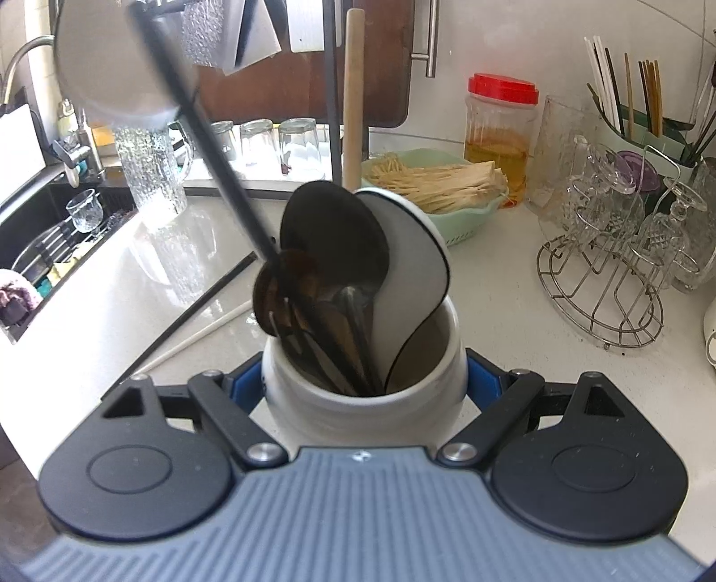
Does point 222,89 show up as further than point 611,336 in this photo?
Yes

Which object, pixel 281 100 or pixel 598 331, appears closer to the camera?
pixel 598 331

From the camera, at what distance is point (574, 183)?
276 millimetres

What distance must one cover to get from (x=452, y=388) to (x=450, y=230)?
222 millimetres

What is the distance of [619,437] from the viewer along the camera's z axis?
0.049 metres

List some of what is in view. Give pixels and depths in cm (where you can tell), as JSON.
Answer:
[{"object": "white ladle", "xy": [412, 278], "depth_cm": 9.8}, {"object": "textured glass pitcher", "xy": [150, 175]}, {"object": "chopstick caddy", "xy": [640, 126]}, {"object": "black ladle", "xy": [334, 237], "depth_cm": 9.6}, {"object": "black handle", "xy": [210, 161]}, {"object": "brown wooden spoon", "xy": [278, 296], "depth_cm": 9.4}]

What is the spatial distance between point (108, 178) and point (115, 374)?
1.969 ft

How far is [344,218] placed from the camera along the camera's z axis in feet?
0.304

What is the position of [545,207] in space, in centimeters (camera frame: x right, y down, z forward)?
(24.5, -9.5, 39.4)

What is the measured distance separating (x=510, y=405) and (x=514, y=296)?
245 mm

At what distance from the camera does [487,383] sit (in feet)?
0.336

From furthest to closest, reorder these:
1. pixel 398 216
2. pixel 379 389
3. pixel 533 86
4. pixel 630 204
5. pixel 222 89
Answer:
pixel 222 89 → pixel 533 86 → pixel 630 204 → pixel 379 389 → pixel 398 216

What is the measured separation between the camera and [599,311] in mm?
270

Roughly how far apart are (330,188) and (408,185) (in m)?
0.263

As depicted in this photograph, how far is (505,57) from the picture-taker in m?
0.352

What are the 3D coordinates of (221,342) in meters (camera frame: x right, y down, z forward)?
(-0.119, 0.054, 0.258)

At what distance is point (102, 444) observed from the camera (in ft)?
0.148

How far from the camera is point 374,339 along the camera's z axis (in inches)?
4.30
